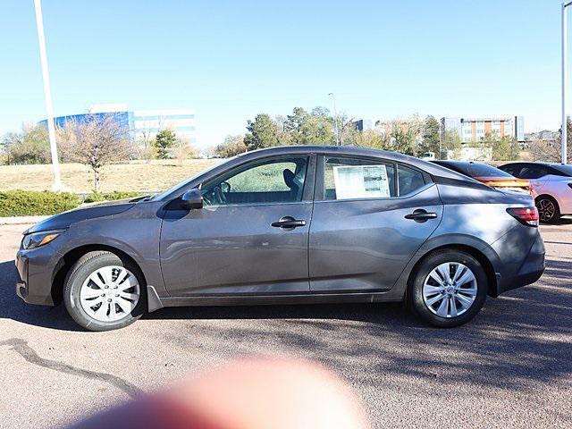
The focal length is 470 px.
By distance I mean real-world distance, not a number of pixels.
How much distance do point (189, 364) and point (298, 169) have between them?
75.6 inches

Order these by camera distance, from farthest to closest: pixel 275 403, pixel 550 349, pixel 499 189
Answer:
pixel 499 189, pixel 550 349, pixel 275 403

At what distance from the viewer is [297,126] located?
192 ft

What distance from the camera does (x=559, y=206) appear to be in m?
10.4

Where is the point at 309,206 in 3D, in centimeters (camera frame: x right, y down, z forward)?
(21, -7, 412)

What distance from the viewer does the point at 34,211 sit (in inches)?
559

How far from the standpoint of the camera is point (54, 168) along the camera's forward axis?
61.5 ft

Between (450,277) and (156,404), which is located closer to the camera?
(156,404)

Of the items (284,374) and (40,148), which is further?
(40,148)

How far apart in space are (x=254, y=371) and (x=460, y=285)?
2025 mm

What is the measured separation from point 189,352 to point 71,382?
876mm

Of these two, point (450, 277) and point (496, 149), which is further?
point (496, 149)

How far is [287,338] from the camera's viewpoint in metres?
4.04

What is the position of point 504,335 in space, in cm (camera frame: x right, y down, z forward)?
(189, 105, 404)

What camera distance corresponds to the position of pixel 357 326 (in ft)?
14.2

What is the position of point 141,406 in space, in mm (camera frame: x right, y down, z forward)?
(-922, 1224, 2982)

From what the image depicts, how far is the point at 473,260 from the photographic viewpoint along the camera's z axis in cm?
421

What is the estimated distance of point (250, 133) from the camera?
60875mm

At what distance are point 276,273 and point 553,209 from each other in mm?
8881

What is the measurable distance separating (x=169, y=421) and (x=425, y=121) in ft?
211

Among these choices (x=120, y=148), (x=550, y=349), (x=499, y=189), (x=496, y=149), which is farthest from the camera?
(x=496, y=149)

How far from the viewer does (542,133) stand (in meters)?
72.5

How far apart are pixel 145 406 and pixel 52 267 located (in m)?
1.81
